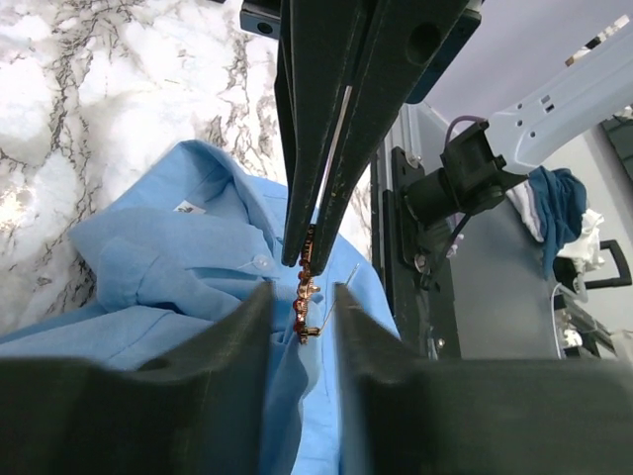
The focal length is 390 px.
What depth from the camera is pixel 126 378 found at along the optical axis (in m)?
0.041

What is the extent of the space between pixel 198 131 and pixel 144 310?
0.222 metres

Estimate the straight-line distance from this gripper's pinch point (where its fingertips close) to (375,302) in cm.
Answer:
22.7

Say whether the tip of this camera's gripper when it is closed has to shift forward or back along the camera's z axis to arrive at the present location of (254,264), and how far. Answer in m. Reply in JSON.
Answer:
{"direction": "forward", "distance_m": 0.062}

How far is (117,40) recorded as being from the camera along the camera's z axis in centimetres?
31.2

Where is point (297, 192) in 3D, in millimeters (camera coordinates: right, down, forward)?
(-7, -15, 119)

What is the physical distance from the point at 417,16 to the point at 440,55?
0.047 metres

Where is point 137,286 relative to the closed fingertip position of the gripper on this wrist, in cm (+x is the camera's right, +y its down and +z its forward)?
(-7.0, 0.0, 1.3)

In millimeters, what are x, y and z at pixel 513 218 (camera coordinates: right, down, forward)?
(426, -53, 843)

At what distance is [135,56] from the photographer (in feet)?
1.043

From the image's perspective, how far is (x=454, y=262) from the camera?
56.7 centimetres

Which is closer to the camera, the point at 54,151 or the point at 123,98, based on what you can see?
the point at 54,151

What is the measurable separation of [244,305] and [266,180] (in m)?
0.251

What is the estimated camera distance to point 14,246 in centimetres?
21.1

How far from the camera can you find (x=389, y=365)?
72 millimetres

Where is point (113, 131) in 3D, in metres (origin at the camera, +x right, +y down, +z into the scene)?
(-0.149, -0.081, 0.279)

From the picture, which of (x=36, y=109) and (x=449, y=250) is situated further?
(x=449, y=250)

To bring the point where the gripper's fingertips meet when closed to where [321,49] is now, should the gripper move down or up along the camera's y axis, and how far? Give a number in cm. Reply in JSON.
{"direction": "up", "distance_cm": 6.7}

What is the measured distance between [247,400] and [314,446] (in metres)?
0.215

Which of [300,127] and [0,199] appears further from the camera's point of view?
[0,199]

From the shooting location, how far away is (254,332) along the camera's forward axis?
9.9cm

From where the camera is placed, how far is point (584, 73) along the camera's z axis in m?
0.345

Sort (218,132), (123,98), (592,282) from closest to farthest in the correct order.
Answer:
(123,98) → (218,132) → (592,282)

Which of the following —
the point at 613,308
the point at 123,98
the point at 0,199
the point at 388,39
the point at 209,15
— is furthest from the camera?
the point at 613,308

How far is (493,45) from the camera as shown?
65.7cm

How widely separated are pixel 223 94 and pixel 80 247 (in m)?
0.222
